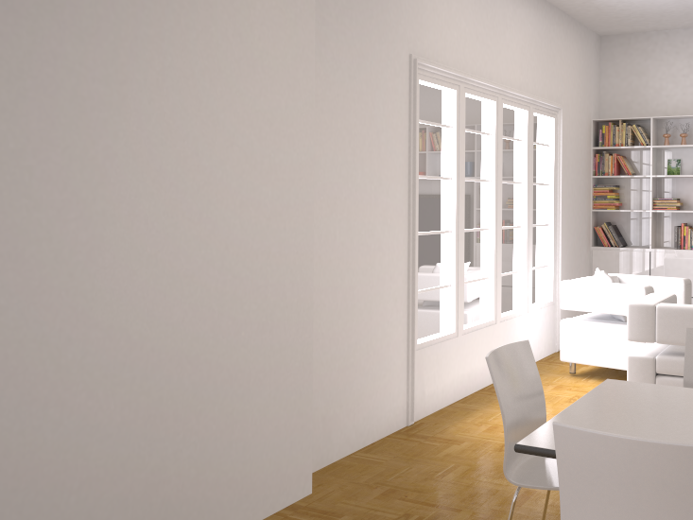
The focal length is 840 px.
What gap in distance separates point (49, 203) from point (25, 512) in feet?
3.47

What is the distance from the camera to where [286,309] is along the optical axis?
4.21 meters

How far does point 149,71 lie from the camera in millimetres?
3329

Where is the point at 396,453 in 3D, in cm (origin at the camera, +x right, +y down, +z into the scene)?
(31, 117, 516)

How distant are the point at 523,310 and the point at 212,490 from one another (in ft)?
14.9

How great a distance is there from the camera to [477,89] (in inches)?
260

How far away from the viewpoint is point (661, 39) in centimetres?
935

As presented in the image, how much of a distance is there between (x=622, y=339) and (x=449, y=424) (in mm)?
2039

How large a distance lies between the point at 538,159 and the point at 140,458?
567 cm

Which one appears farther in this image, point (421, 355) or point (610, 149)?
point (610, 149)

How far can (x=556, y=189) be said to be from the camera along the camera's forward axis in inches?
332

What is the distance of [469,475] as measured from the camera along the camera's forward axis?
4.76 m

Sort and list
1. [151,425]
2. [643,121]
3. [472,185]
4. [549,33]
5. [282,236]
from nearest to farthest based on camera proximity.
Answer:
[151,425] < [282,236] < [472,185] < [549,33] < [643,121]

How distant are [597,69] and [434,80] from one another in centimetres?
442

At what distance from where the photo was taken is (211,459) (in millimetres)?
3773

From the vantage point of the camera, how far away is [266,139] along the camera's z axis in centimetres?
400

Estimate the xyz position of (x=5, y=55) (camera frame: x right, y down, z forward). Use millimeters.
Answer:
(-1129, -678, 2773)

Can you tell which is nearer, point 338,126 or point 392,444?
point 338,126

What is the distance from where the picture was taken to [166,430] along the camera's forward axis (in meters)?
3.52

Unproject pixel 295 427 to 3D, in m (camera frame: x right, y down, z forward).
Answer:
(-0.26, 0.85, 4.32)

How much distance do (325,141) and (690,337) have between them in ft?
7.19

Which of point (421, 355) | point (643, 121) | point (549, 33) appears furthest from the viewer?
point (643, 121)

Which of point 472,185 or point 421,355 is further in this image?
point 472,185
